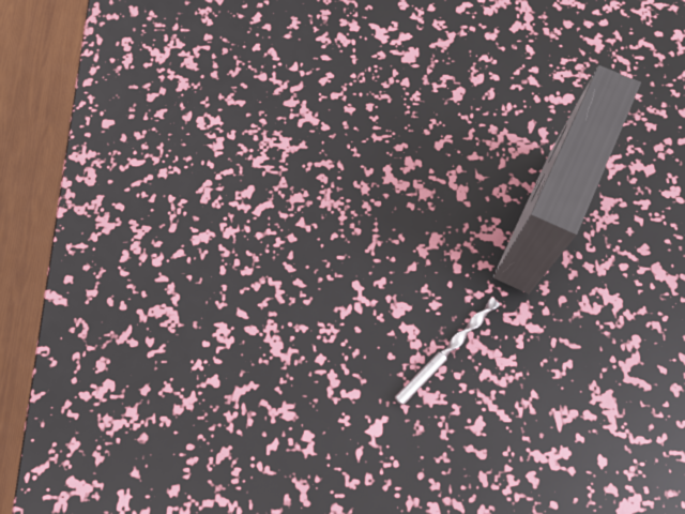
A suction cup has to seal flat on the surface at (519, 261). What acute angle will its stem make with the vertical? 90°
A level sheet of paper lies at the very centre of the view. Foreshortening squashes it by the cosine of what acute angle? 21°
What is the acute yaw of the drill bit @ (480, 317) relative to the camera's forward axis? 45°
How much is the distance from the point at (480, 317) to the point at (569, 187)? 0.11 metres
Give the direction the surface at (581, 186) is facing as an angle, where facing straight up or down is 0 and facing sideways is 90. 0°
